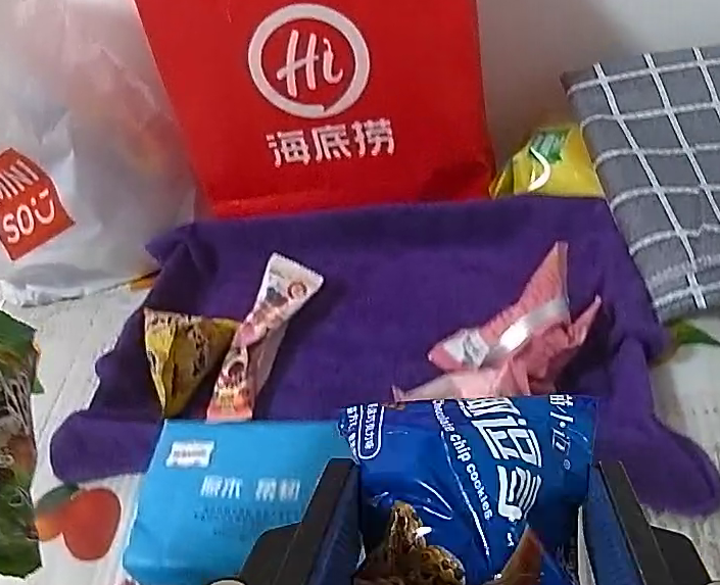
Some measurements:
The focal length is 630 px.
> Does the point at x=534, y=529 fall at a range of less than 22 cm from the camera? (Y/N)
Y
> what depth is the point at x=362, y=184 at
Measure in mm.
465 mm
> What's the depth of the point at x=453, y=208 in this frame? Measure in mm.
447 mm
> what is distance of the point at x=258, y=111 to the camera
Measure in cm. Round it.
44 cm
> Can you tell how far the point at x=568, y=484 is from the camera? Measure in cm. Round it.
10 cm
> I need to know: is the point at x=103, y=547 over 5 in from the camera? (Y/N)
Y
